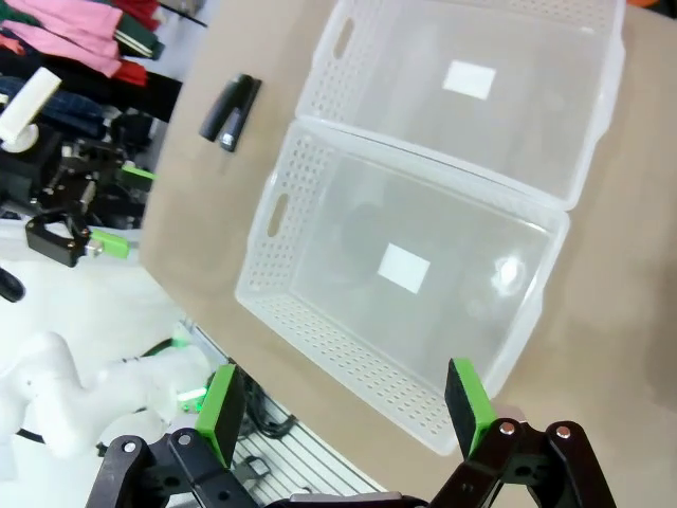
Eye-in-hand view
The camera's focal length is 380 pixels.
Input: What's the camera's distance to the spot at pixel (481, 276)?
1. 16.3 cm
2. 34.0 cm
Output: 2.
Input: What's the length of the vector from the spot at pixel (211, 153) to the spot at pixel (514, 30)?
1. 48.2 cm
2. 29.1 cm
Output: 1.
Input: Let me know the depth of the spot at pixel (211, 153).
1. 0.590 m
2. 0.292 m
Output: 1.
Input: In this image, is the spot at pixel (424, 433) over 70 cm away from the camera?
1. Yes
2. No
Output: 2.
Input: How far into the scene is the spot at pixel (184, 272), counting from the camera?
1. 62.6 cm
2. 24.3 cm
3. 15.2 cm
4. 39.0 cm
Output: 1.
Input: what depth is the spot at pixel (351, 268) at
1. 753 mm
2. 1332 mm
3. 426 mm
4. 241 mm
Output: 3.
